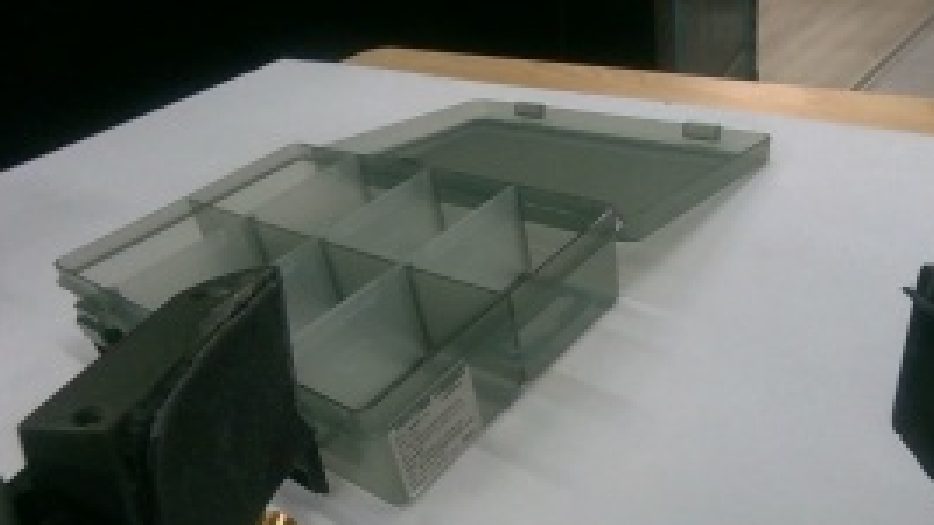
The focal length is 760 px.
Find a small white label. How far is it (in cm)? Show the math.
Location: (432, 435)
Edge pixels: (399, 468), (473, 394)
Size in pixels = sqrt((473 - 399)^2 + (468 - 394)^2) = 105 px
Actual size: about 3.3 cm
Depth = focal length * actual size / size in pixels = 760 * 3.3 / 105 = 23.9 cm
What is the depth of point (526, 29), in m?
1.232
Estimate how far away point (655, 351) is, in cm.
27.5
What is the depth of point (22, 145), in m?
0.699
